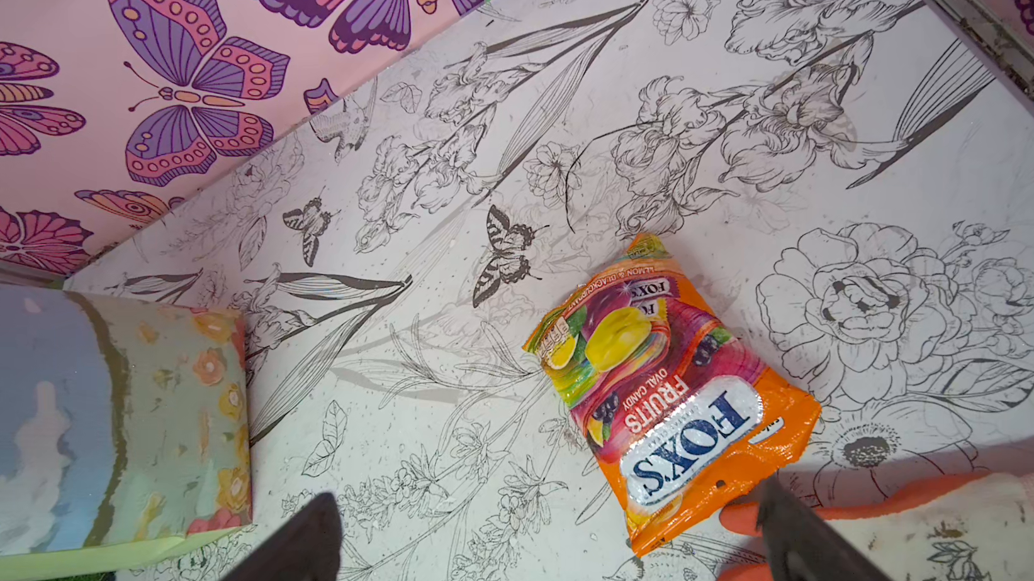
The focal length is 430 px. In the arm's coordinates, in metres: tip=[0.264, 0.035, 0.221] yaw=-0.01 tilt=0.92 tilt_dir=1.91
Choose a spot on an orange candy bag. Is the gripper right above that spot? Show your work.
Orange candy bag: at (692, 419)
Where the gripper would land: (671, 475)
Offset right in the image ≈ 0.017 m
Offset up in the image ≈ 0.029 m
Image right, in the arm's axes = (cos(yaw), sin(yaw)) = (cos(-0.01), sin(-0.01)) = (1.000, -0.010)
Image up, in the arm's axes = (-sin(yaw), cos(yaw)) = (0.010, 1.000)
Move = offset right * image right + offset up * image up = 0.017 * (1.000, -0.010) + 0.029 * (0.010, 1.000) = (0.017, 0.029) m
New position = tip + move = (0.264, 0.035) + (0.017, 0.029) = (0.281, 0.064) m
Distance to move = sqrt(0.017^2 + 0.029^2) = 0.034 m
Lined up (within 0.02 m)? 0.034 >= 0.02, so no
